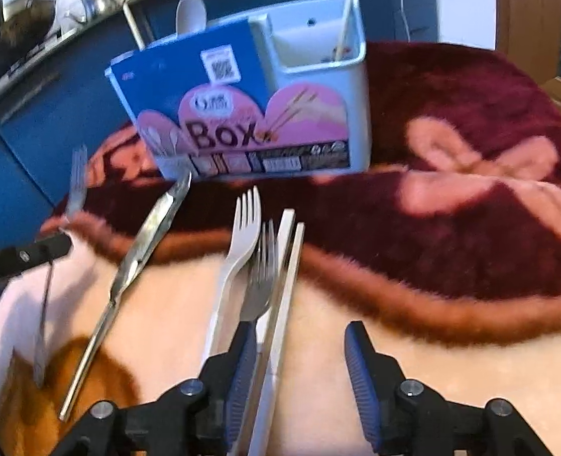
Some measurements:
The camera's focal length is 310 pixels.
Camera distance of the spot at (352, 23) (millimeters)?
173 mm.
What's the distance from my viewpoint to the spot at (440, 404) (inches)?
2.5 in.
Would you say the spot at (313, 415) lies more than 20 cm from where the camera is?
No.
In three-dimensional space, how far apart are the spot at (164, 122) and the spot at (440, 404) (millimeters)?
230 mm.
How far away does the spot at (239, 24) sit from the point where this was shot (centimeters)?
14.0 cm.
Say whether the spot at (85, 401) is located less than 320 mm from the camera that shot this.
Yes.
